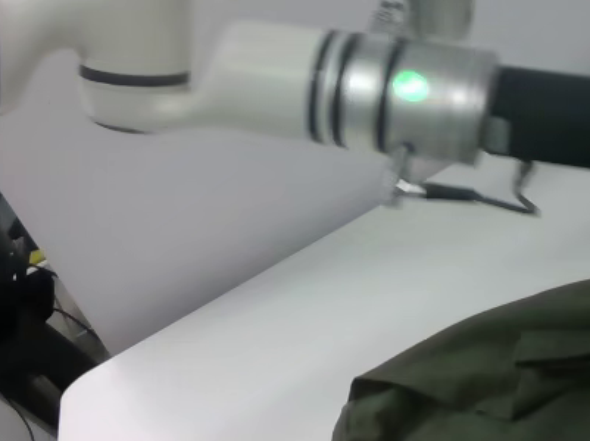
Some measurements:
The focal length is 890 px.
Q: depth from camera for the spot at pixel <481, 215>
Tell me briefly.
A: It's 72 centimetres away.
Q: Is the spot at pixel <495, 422> set back farther from the camera than the spot at pixel <515, 294>?
A: No
Q: Between the spot at pixel <141, 105> and the spot at pixel <515, 294>, how far is it? Tell me briefly.
A: Roughly 28 centimetres in a straight line.
